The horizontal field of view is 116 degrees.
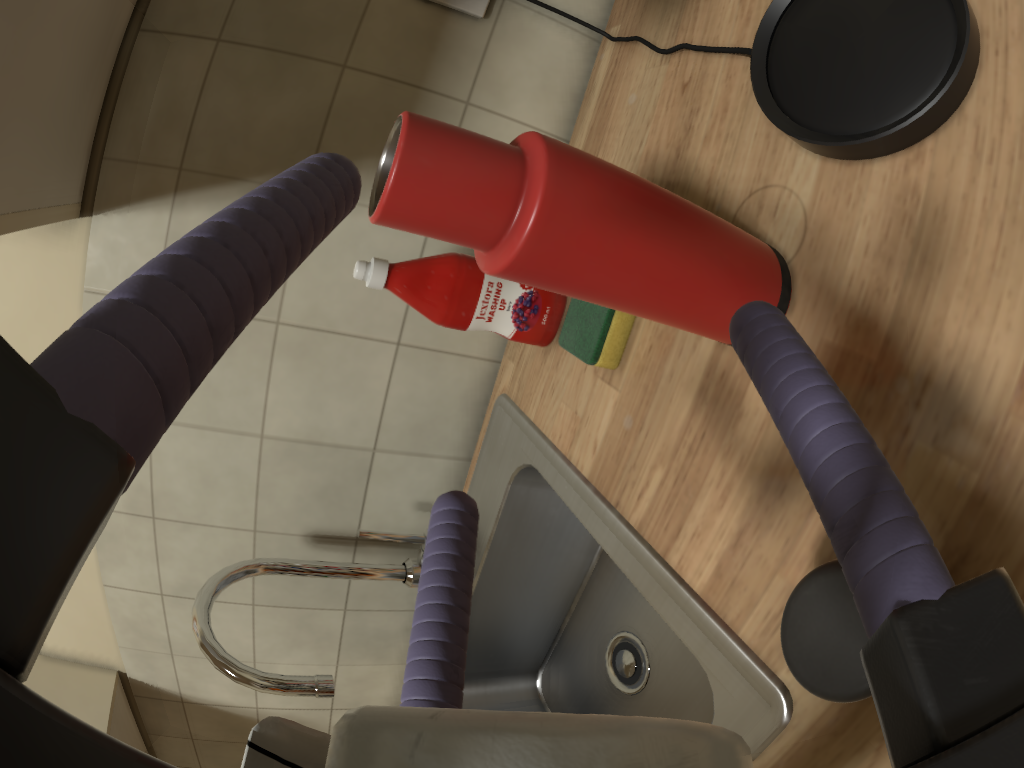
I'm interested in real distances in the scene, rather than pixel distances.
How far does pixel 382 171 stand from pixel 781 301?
246 millimetres

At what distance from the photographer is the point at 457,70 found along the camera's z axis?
1.654 ft

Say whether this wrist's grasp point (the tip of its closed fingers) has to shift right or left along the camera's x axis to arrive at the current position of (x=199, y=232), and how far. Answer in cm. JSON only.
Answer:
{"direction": "left", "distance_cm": 4.5}

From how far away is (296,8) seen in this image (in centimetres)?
40.9

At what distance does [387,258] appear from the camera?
1.842 ft

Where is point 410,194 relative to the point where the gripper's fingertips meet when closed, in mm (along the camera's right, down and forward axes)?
(-43, -69, 55)

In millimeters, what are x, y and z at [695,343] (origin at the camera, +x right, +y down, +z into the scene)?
(140, -31, 367)

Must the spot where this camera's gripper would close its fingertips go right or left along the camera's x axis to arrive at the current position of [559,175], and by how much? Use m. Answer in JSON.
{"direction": "right", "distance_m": 0.019}

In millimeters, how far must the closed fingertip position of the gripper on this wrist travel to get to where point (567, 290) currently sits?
118

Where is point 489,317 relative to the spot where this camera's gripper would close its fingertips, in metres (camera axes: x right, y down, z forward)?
(-0.024, -0.058, 0.372)

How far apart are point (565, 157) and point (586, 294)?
7.1 centimetres

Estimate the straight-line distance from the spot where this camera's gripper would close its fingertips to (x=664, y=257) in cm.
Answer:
13.5

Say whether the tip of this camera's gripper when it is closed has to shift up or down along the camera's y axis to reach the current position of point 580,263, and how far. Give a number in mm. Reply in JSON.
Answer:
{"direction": "up", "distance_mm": 46}

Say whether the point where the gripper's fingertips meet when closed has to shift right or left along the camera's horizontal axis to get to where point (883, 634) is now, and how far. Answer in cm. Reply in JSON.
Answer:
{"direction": "right", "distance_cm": 5.4}

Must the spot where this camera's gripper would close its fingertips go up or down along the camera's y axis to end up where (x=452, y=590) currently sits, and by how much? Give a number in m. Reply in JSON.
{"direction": "down", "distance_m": 0.070}

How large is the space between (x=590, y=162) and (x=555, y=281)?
60 millimetres

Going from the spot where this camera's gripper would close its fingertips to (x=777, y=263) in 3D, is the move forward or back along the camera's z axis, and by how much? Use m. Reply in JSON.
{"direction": "forward", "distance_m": 0.144}

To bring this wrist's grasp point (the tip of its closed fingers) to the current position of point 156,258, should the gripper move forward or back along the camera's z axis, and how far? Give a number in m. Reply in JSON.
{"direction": "back", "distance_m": 0.088}

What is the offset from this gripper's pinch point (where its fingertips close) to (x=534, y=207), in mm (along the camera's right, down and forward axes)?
(8, -66, 66)

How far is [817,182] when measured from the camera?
275mm
